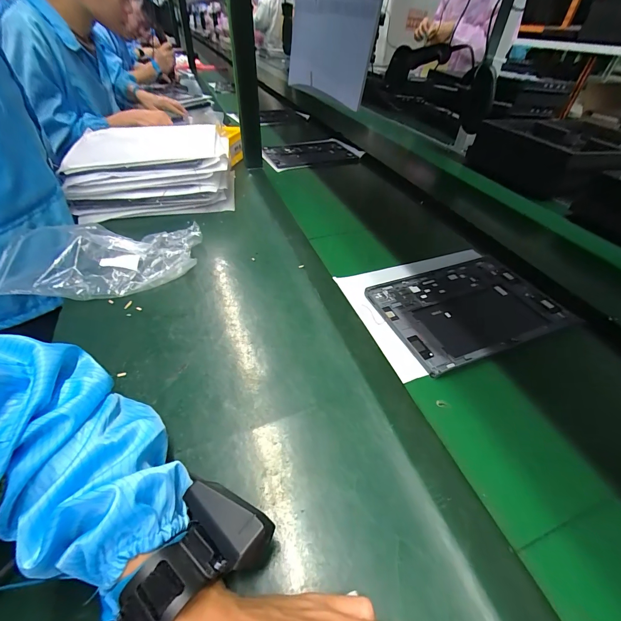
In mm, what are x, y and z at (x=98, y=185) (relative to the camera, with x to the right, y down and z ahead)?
(-403, -237, 588)

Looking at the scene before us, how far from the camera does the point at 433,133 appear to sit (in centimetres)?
124.8

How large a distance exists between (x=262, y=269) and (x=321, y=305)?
13.2cm

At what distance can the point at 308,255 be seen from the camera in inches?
20.78

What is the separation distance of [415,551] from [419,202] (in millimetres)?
690

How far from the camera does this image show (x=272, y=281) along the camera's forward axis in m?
0.48

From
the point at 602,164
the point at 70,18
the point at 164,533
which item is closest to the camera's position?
the point at 164,533

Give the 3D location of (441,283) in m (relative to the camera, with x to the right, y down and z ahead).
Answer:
(0.209, -0.044, 0.494)

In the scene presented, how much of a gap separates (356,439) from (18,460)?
0.27 metres

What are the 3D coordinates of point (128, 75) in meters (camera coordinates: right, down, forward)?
(-0.682, -0.881, 1.161)

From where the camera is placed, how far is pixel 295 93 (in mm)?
1707

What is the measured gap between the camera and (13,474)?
0.23 m

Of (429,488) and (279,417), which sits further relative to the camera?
(279,417)

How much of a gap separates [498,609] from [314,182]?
0.79 metres

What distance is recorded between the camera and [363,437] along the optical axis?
0.30m

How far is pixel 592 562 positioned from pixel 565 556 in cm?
1.9

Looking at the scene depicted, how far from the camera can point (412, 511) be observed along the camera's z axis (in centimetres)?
25.8

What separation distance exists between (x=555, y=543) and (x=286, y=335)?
319mm

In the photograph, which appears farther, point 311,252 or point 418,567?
point 311,252

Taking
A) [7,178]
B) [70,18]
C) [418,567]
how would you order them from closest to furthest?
[418,567]
[7,178]
[70,18]

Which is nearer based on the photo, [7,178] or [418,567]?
[418,567]

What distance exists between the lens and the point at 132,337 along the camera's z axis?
1.327 ft

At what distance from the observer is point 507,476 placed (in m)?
0.29
